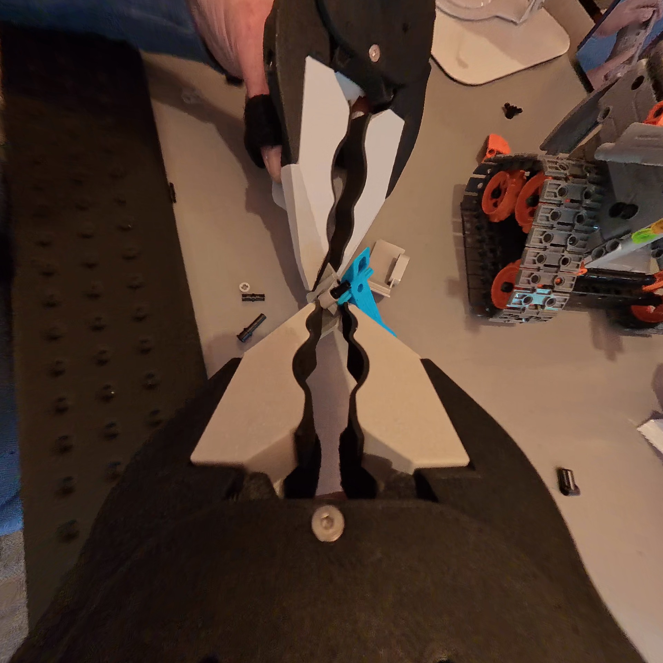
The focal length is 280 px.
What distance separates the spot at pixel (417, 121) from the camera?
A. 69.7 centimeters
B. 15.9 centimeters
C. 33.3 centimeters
B
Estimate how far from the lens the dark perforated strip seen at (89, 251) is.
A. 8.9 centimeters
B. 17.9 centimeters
B
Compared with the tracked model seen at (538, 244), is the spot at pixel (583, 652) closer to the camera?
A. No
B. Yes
B
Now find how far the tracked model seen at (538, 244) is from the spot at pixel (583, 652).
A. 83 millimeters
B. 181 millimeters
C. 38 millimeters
B
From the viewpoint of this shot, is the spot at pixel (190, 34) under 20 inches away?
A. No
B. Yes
B
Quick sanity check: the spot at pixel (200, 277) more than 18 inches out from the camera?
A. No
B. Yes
A
